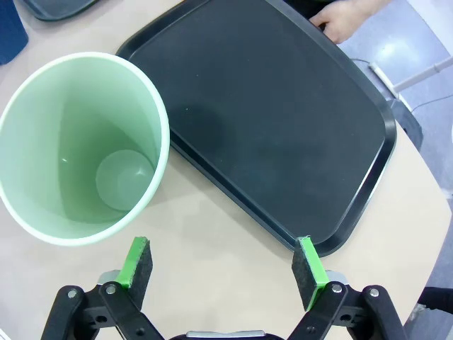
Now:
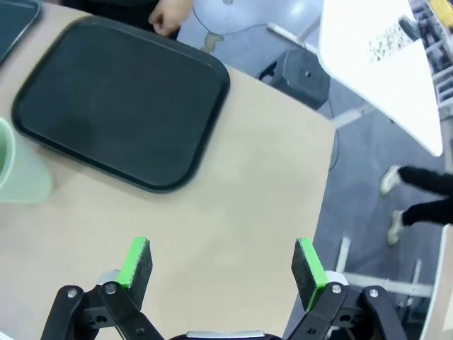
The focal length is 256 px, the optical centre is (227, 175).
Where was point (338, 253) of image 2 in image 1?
hidden
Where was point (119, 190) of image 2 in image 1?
[246, 232]
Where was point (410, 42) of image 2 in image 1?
out of view
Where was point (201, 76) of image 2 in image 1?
[368, 118]
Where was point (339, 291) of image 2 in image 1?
on the gripper
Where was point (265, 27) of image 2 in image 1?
[367, 64]
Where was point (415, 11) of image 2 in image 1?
out of view
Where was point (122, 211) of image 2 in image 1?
[241, 261]
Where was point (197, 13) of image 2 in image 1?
hidden
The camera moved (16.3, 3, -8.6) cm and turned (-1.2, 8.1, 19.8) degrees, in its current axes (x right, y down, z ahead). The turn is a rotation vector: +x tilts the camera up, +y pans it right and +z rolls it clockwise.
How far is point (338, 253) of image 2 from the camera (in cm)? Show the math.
Match in image 1: hidden, so can't triangulate
Depth by eye: about 142.8 cm
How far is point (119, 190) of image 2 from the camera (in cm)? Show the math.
Match in image 1: (246, 232)
Lens distortion: too large to triangulate
Depth by eye: about 35.8 cm
